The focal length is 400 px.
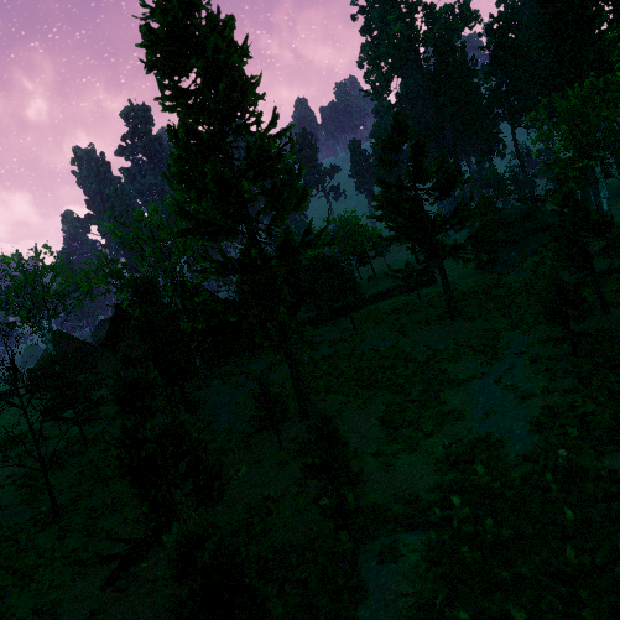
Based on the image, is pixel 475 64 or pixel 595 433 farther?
pixel 475 64

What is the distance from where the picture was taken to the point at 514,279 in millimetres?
30210

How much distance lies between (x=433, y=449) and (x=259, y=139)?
47.0 feet

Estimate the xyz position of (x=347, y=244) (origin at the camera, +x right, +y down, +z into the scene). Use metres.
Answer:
(4.20, -7.81, 46.78)

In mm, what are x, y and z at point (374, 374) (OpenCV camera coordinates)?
(3700, 3756, 24124)

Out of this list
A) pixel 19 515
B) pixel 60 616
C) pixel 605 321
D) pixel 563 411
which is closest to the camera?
pixel 60 616

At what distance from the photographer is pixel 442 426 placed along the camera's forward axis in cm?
1734

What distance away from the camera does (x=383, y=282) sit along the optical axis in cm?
5194

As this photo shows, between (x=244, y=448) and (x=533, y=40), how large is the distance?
57.4 m

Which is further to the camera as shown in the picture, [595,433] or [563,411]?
[563,411]

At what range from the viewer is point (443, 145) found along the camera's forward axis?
70.1m

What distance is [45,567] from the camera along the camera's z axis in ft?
40.9

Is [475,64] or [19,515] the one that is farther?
[475,64]

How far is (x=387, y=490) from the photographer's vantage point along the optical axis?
551 inches

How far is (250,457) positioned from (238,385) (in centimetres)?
838

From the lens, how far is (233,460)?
18.7 m

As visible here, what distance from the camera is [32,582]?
1184 cm

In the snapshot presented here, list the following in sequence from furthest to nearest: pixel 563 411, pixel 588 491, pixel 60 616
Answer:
pixel 563 411 → pixel 60 616 → pixel 588 491

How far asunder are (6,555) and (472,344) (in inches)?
920

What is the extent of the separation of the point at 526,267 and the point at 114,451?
30.5m

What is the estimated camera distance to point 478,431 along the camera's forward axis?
51.7 feet

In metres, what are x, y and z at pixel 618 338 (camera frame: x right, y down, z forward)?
(12.37, 1.09, 17.18)

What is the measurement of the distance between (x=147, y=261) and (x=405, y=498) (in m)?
20.3
